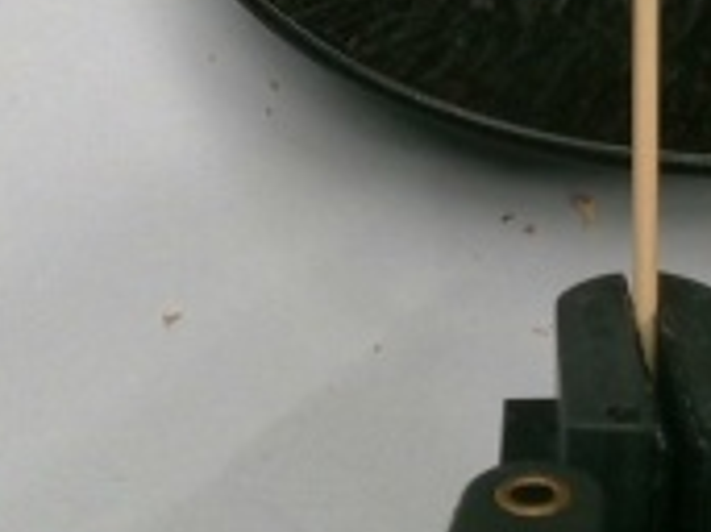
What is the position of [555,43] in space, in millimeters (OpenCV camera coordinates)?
(35, -39, 157)

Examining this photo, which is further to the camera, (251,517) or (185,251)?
(185,251)

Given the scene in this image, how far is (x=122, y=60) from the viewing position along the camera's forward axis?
0.613ft

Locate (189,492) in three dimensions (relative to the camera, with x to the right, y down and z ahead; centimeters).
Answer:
(-2.4, 3.3, 13.9)

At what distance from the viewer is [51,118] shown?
18.1 centimetres

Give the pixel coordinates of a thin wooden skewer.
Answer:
(646, 51)

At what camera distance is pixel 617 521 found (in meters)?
0.075

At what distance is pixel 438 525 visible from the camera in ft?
0.428

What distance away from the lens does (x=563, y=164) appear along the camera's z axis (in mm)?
160

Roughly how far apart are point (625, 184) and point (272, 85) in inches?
2.73

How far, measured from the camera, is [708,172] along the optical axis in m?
0.131

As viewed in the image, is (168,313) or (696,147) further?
(168,313)

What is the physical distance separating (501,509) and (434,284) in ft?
0.278

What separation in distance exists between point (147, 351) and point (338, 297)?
0.031m

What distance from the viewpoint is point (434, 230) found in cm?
15.7

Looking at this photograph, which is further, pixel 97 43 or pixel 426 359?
pixel 97 43

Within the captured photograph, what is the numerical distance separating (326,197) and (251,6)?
3.4 cm

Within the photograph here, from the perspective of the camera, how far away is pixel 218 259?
0.160 meters
